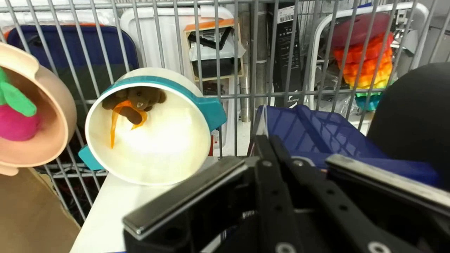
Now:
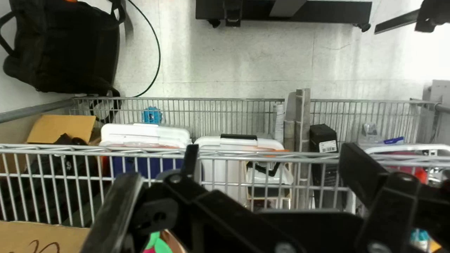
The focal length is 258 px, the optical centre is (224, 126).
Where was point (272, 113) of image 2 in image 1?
out of view
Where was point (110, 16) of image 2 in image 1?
out of view
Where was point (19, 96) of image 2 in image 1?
out of view
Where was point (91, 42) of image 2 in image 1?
out of view
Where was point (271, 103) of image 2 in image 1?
out of view
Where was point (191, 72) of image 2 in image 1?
out of view
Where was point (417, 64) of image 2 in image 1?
out of view
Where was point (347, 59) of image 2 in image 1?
out of view
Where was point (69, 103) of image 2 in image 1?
out of view
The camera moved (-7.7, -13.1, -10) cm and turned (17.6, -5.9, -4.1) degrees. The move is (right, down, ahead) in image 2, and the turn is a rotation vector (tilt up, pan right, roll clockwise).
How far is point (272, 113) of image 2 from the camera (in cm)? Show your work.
Same point in image 1: out of view, so can't triangulate
Depth ≈ 96.5 cm
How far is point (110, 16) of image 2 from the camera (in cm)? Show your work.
Same point in image 1: out of view, so can't triangulate
Depth ≈ 92.1 cm
